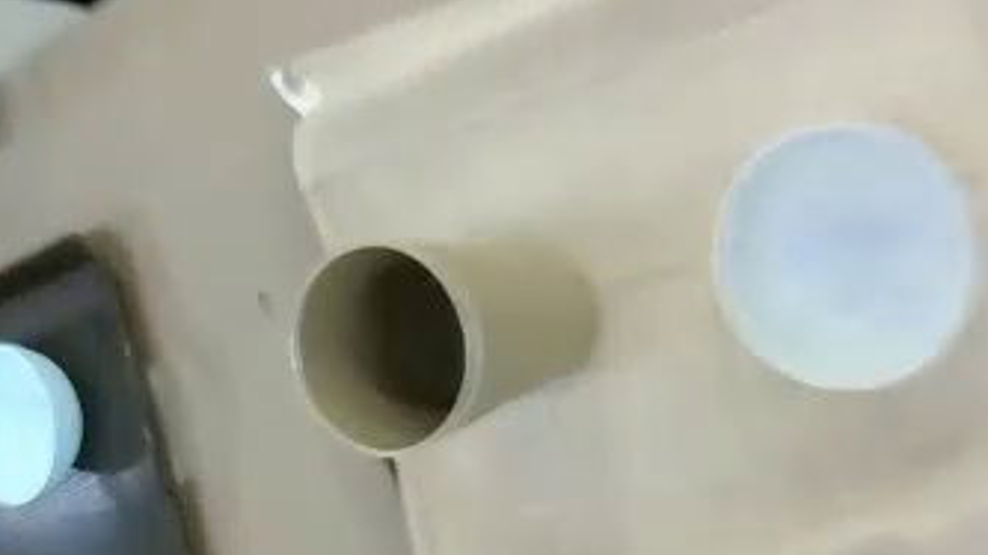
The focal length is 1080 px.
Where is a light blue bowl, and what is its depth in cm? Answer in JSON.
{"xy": [13, 402], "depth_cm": 72.3}
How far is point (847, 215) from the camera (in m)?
0.459
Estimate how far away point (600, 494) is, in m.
0.551
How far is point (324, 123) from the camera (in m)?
0.590
